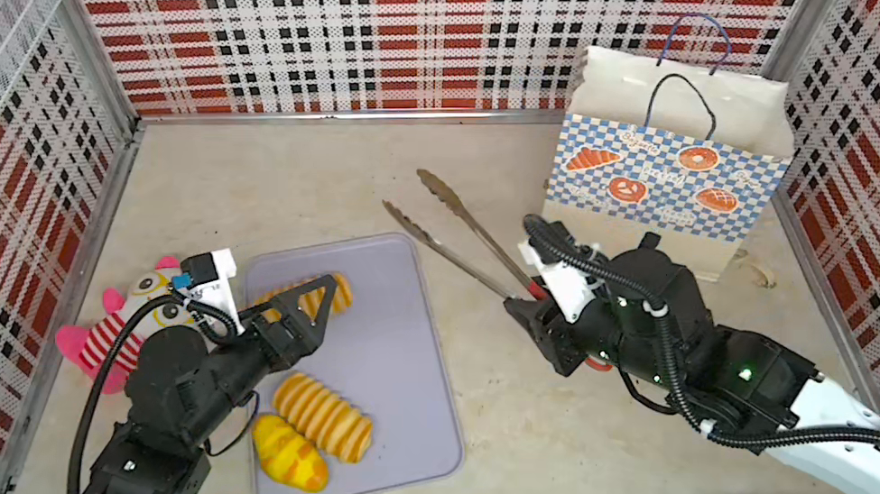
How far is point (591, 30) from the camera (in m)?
1.155
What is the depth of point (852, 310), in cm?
101.0
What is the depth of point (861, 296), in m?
0.993
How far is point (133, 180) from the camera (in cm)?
115.4
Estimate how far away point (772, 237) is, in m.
1.070
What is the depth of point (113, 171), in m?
1.220
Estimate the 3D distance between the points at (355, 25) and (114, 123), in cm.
49.5
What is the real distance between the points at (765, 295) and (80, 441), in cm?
91.5
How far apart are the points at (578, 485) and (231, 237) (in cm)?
63.2
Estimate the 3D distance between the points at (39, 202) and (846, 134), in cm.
123.8
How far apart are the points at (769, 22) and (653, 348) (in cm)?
81.7
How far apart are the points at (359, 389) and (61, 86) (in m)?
0.681
